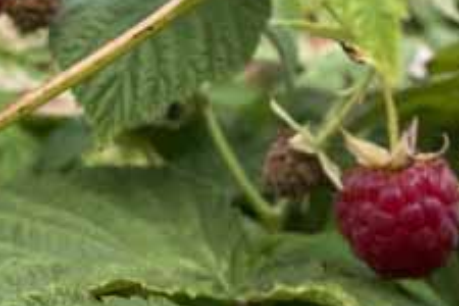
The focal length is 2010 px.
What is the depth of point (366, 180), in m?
0.272
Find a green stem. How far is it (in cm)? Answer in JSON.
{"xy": [237, 170], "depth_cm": 31.9}
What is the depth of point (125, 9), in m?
0.301
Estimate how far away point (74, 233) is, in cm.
27.6
